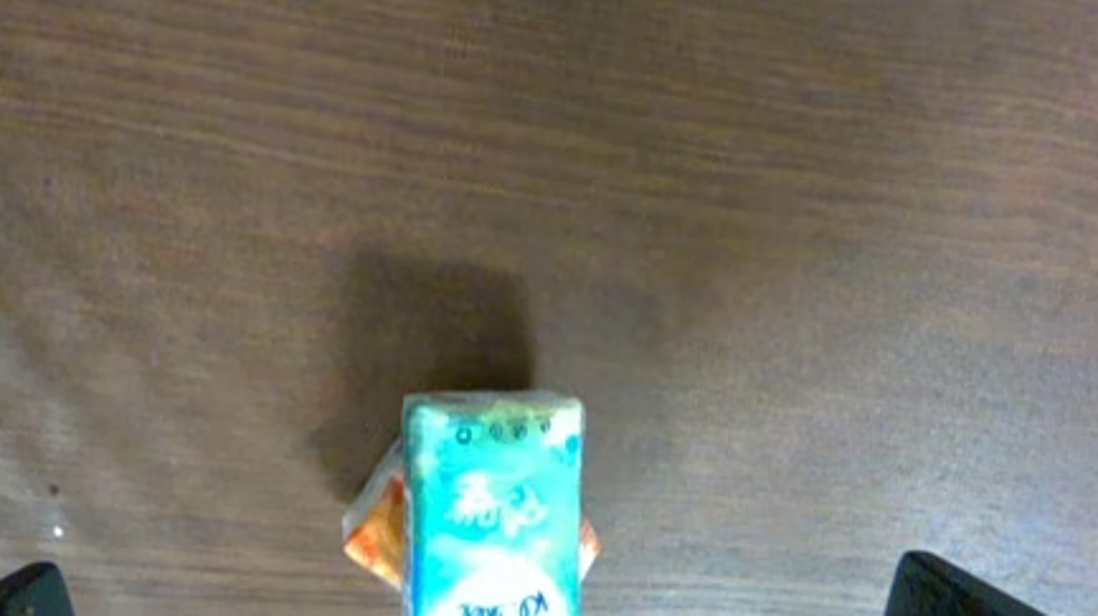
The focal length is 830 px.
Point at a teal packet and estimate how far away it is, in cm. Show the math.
Pixel: (493, 442)
Endpoints: (406, 528), (579, 528)
Size in pixels = 579 − 406 = 173 px
Real size ≈ 5.2 cm
Depth = focal length × real size ÷ size in pixels = 830 × 5.2 ÷ 173 = 24.9 cm
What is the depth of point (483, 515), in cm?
23.9
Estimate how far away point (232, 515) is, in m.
0.29
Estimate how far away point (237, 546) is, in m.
0.29
